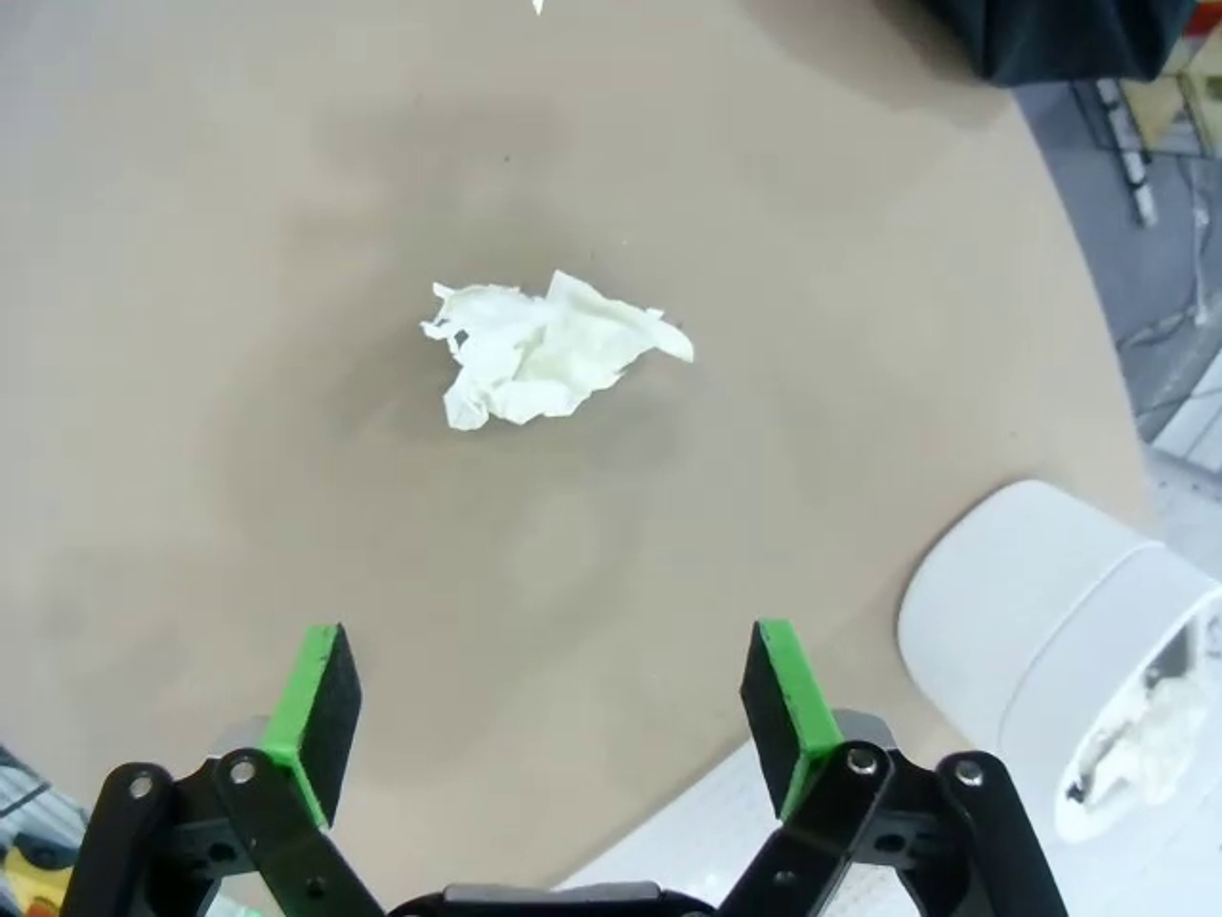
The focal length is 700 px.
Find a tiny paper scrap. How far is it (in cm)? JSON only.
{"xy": [531, 354], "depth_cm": 22.6}
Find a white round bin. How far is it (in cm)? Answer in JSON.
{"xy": [1045, 612], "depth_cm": 24.6}
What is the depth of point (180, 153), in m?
0.19
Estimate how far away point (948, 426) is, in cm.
30.8
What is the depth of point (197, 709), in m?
0.27
